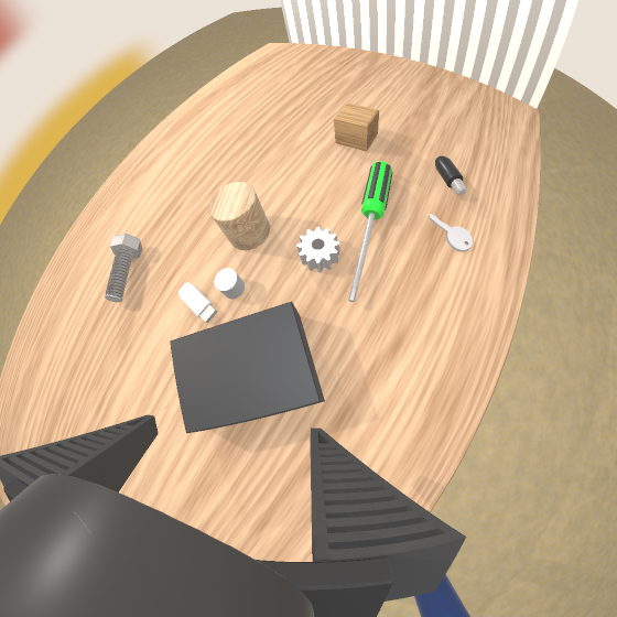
How should the TCP move, along its own three axes, to reach the key?
Right 156 mm / up 95 mm / forward 133 mm
The screwdriver is the target. How far do I shift sideways and vertically to align?
Right 83 mm / up 111 mm
In the camera's picture, would you move the gripper up or down to point at the plug at (197,302)?
Up
How much should the hand move in the plane at right angles to the fingers to point right at the gear?
Right 40 mm / up 73 mm
State the lateral offset of the plug at (197,302) with respect to the gripper tips.
Left 61 mm
What is the vertical displacement of the cap from the gripper axis in the gripper's frame?
Up 52 mm
